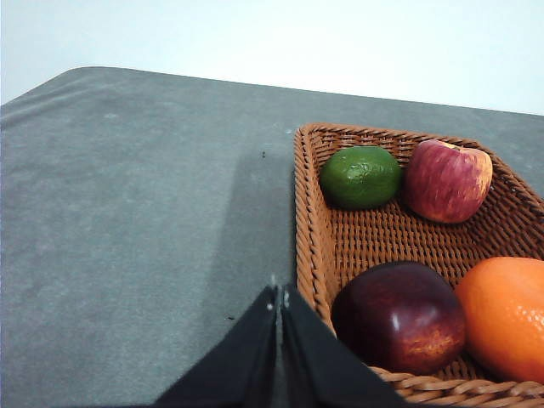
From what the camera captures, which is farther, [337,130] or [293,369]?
[337,130]

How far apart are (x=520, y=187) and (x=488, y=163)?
0.108 feet

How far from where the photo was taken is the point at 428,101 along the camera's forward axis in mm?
723

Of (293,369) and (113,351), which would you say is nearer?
(293,369)

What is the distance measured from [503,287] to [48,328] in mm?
268

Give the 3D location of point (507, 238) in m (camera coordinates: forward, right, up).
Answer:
(0.316, 0.182, -0.029)

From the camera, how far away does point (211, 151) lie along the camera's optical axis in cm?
46.4

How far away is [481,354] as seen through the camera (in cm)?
21.4

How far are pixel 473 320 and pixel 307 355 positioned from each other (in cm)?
16.8

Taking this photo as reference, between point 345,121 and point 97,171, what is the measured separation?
0.36m

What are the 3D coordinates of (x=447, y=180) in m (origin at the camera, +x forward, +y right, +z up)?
(0.323, 0.137, 0.019)

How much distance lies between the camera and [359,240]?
32.6 centimetres

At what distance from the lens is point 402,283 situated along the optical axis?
203 millimetres

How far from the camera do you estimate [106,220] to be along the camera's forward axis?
33.3cm

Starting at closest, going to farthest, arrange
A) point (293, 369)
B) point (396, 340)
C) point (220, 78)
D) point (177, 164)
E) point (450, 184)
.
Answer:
1. point (293, 369)
2. point (396, 340)
3. point (450, 184)
4. point (177, 164)
5. point (220, 78)

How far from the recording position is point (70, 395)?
20.5cm

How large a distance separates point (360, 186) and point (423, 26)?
0.45 m

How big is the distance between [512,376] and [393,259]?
123 mm

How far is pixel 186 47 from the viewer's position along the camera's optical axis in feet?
2.22

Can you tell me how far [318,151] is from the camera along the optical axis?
0.40m

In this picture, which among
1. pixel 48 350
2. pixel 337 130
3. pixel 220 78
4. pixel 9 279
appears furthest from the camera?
pixel 220 78

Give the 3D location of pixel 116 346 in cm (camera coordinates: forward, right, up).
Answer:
(23.3, -10.0, -8.6)

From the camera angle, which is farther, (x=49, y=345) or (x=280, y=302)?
(x=49, y=345)
